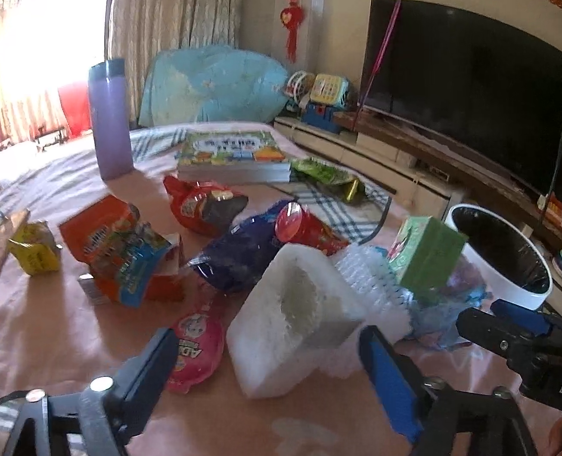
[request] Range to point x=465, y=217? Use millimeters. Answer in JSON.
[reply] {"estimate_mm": 398}
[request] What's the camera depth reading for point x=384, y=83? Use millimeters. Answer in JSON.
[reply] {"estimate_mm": 1213}
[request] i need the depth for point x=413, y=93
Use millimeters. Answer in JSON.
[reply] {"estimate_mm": 1109}
